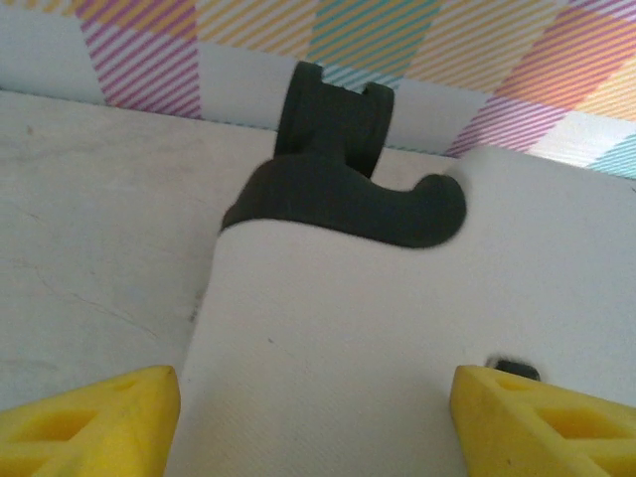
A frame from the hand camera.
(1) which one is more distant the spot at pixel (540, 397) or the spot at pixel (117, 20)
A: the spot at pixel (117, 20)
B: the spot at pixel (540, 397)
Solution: A
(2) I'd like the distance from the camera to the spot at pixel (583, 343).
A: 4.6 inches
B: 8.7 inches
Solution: A
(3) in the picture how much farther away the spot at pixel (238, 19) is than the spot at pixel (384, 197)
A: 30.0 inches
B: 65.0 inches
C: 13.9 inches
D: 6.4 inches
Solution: D
